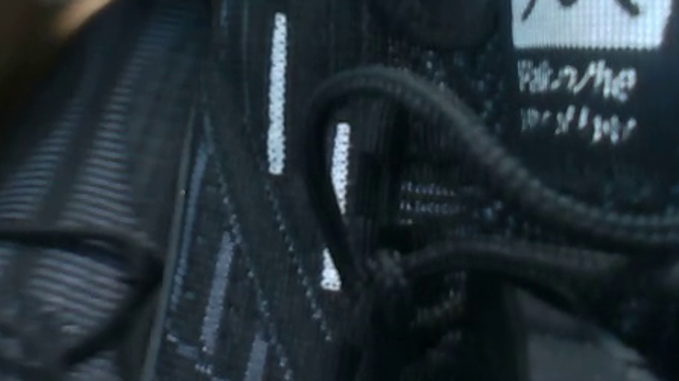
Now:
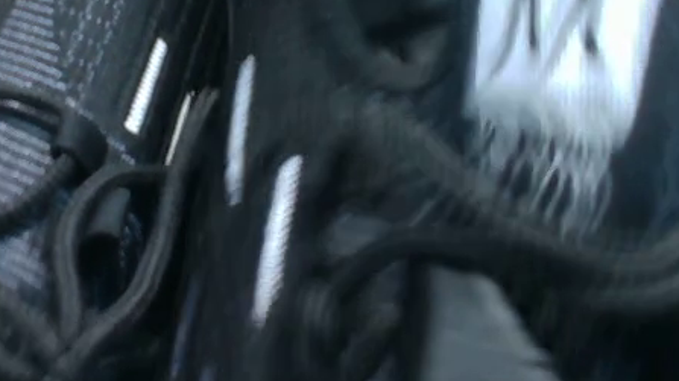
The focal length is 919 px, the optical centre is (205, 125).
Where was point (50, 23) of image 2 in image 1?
[120, 167]
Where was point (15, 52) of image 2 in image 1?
[94, 195]
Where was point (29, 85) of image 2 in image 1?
[106, 223]
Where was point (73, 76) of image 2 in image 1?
[141, 212]
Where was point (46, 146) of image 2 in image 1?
[121, 274]
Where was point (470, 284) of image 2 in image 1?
on the gripper
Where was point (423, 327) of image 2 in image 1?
on the gripper
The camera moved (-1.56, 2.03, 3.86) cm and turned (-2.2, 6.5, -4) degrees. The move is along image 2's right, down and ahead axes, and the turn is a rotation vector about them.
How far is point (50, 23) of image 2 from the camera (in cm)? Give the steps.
In image 1: (120, 167)
Lens distortion: small
Corrected for the turn = (120, 167) rotated by (2.2, -6.5, 4) degrees = (12, 122)
Shift in y = 122 − 23 = 99 px
Pixels from centre = 122 − 125 = -3 px
Depth = (focal length × move down − pixels from centre × move ahead) ÷ shift = (919 × 2.03 − (-3) × 3.86) ÷ 99 = (1865.57 − (-11.58)) ÷ 99 = 1877.15 ÷ 99 = 19.0 cm
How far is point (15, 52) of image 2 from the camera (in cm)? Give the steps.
In image 1: (94, 195)
Lens distortion: small
Corrected for the turn = (94, 195) rotated by (2.2, -6.5, 4) degrees = (-17, 149)
Shift in y = 149 − 52 = 97 px
Pixels from centre = 149 − 125 = 24 px
Depth = (focal length × move down − pixels from centre × move ahead) ÷ shift = (919 × 2.03 − 24 × 3.86) ÷ 97 = (1865.57 − 92.64) ÷ 97 = 1772.93 ÷ 97 = 18.3 cm
